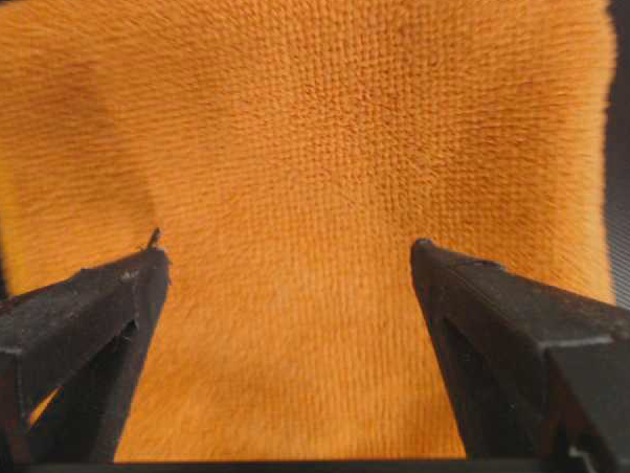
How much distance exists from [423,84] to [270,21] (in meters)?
0.041

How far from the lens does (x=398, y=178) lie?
17.4 centimetres

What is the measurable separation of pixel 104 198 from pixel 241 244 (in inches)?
1.55

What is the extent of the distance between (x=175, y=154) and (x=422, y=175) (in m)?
0.065

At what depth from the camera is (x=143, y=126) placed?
17.3 centimetres

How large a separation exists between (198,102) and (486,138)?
0.074m

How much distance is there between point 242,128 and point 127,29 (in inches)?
1.48

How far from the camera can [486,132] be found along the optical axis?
0.169 m

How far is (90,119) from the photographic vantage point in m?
0.174

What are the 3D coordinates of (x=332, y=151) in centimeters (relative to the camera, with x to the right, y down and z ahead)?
(0.4, -2.2, 17.2)

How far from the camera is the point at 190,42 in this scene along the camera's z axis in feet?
0.545

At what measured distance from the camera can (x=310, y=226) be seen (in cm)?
17.8

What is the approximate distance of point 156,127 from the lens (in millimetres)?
173

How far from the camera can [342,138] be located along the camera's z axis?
17.1 centimetres

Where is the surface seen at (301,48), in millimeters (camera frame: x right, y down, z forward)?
(-3, -47, 165)

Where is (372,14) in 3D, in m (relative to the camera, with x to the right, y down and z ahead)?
(0.014, -0.054, 0.161)

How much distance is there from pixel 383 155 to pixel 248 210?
0.126 ft

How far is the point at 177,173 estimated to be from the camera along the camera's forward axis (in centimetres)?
17.6
